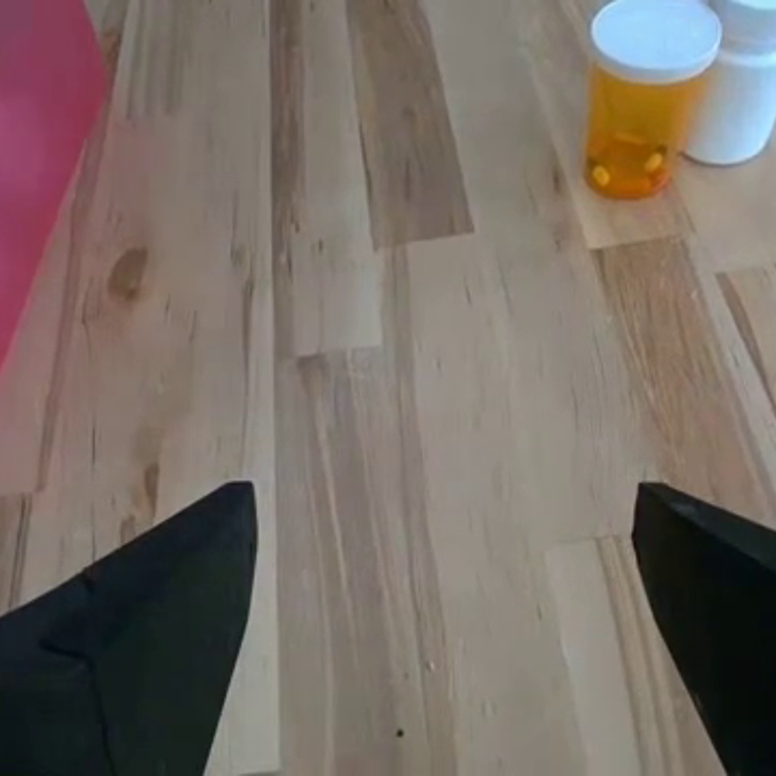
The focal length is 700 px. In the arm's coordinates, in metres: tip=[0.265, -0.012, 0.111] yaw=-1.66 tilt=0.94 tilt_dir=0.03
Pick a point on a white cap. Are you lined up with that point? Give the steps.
White cap: pixel (658, 35)
Where the gripper would land, going straight down: (485, 669)
Error right in the picture ≈ 0.079 m
Error up in the picture ≈ 0.198 m
Picture right, in the arm's axes = (cos(yaw), sin(yaw)) = (cos(-1.66), sin(-1.66)) = (-0.089, -0.996)
Picture up, in the arm's axes = (-sin(yaw), cos(yaw)) = (0.996, -0.089)
Move = error right × picture right + error up × picture up = 0.079 × (-0.089, -0.996) + 0.198 × (0.996, -0.089) = (0.190, -0.096) m
Goal = tip + move = (0.265, -0.012) + (0.190, -0.096) = (0.455, -0.108) m
Length of the move = √(0.190² + (-0.096)²) = 0.213 m
Lined up (within 0.02 m)? 0.213 ≥ 0.02, so no
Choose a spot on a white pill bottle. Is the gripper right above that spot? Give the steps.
White pill bottle: pixel (753, 74)
Where the gripper would land, going straight down: (485, 669)
Error right in the picture ≈ 0.118 m
Error up in the picture ≈ 0.199 m
Picture right, in the arm's axes = (cos(yaw), sin(yaw)) = (cos(-1.66), sin(-1.66)) = (-0.089, -0.996)
Picture up, in the arm's axes = (-sin(yaw), cos(yaw)) = (0.996, -0.089)
Move = error right × picture right + error up × picture up = 0.118 × (-0.089, -0.996) + 0.199 × (0.996, -0.089) = (0.188, -0.135) m
Goal = tip + move = (0.265, -0.012) + (0.188, -0.135) = (0.453, -0.147) m
Length of the move = √(0.188² + (-0.135)²) = 0.231 m
Lined up (within 0.02 m)? 0.231 ≥ 0.02, so no
